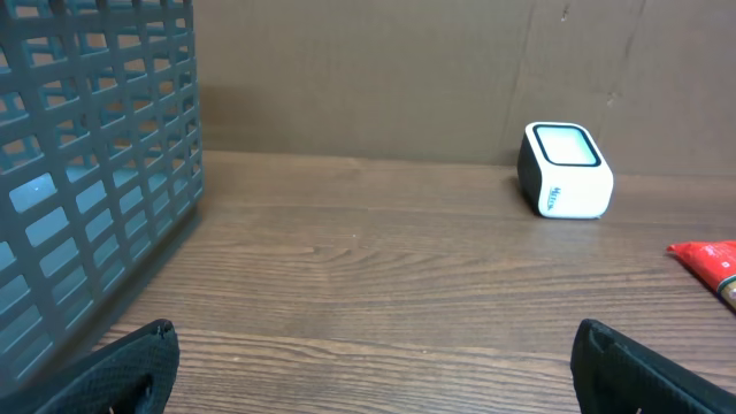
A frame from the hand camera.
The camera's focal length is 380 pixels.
### Tell me the up/down offset of the grey plastic basket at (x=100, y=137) relative to the end effector's line of sight in the wrist image.
up by 0.005 metres

### Work out how far left or right the grey plastic basket is from the claw.
left by 0.182 metres

### Report the distance the grey plastic basket lies ahead of the fingertips along the gripper's heading.
0.175 metres

